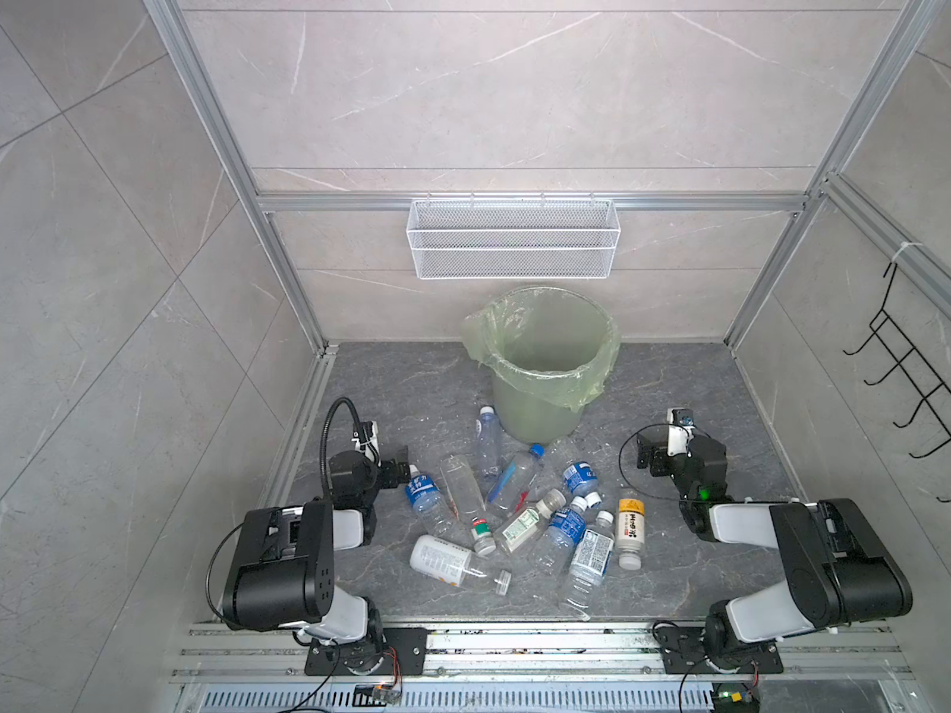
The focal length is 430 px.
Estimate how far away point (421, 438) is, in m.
1.031
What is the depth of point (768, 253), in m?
1.047
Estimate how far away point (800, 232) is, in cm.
97.4
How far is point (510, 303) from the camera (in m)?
0.943
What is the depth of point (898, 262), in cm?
71.7
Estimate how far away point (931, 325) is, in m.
0.700
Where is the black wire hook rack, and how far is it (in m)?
(903, 355), 0.739 m
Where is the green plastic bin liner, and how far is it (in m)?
(555, 341), 1.045 m
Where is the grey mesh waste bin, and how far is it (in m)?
(531, 417), 0.872 m
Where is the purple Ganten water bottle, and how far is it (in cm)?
(488, 432), 102.8 cm
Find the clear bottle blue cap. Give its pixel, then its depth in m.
(517, 472), 0.957 m
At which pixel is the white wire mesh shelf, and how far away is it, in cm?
(509, 245), 95.3 cm
